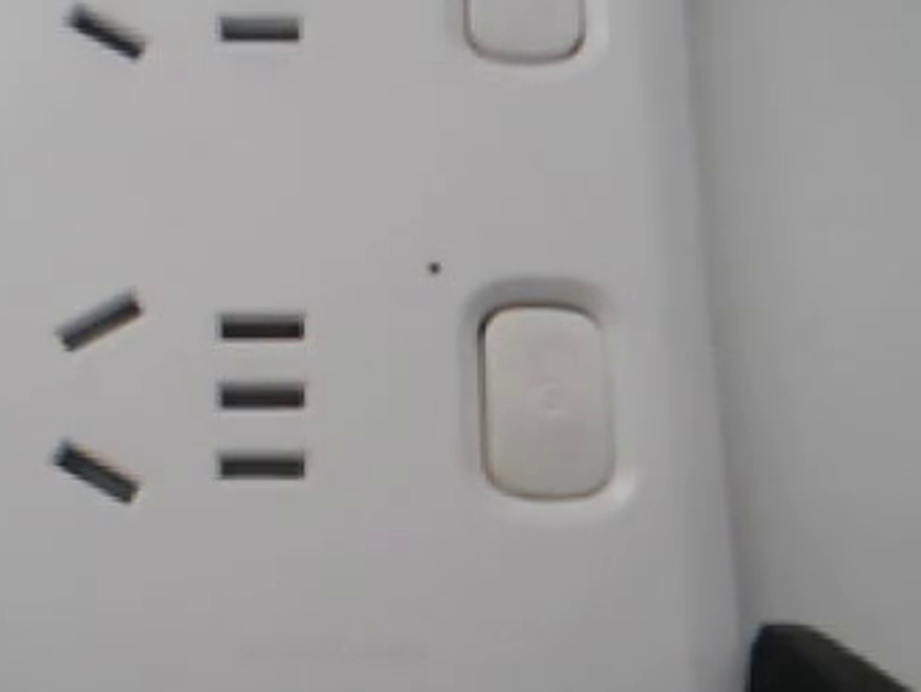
**Question:** If a text caption were centered exactly between the power strip and the switch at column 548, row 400, on which side of the caption would the power strip be: right or left?
**Answer:** left

**Question:** To get the power strip sliding away from the switch, which side of it do I hit, right or left, camera view?
**Answer:** right

